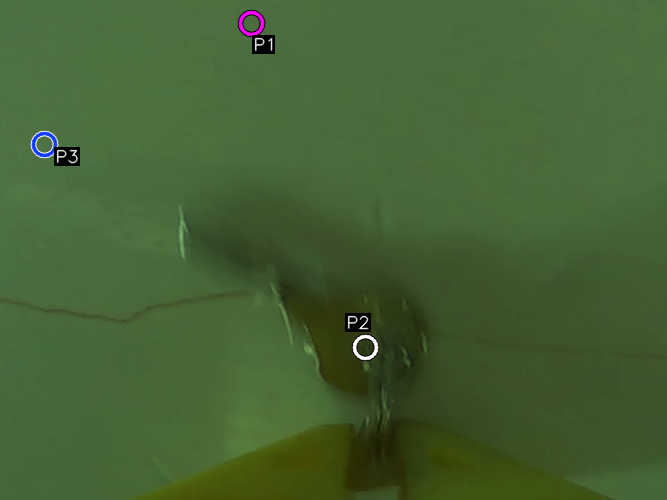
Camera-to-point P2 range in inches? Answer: 3.5 inches
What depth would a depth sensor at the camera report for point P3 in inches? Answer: 3.3 inches
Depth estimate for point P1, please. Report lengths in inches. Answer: 3.0 inches
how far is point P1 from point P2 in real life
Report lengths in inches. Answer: 1.7 inches
